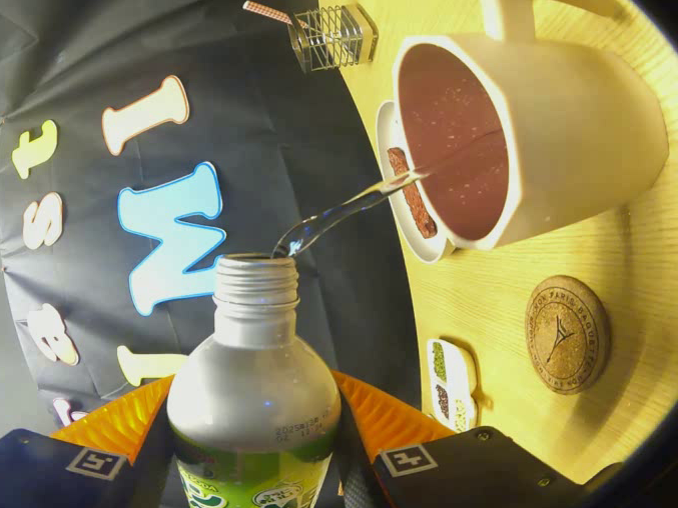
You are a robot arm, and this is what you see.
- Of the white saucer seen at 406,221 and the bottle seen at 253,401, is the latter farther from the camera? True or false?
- False
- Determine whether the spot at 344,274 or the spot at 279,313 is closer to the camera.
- The spot at 279,313
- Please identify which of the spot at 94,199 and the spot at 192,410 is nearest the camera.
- The spot at 192,410
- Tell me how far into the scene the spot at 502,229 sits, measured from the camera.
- 7.6 cm
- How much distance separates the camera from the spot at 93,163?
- 68.4 cm
